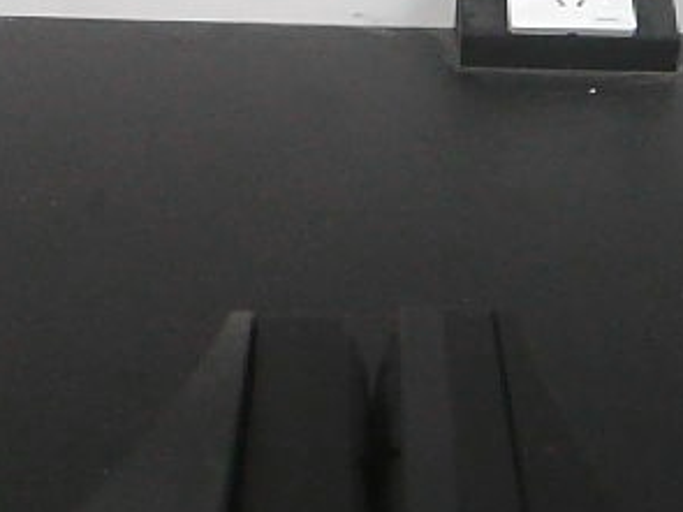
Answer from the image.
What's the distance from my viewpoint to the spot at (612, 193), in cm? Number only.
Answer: 58
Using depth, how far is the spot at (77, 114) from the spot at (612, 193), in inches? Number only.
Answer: 12
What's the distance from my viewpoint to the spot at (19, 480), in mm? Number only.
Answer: 388
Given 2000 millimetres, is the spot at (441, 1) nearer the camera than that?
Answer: Yes.
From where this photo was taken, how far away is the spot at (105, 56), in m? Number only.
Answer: 0.75
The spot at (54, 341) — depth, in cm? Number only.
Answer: 46
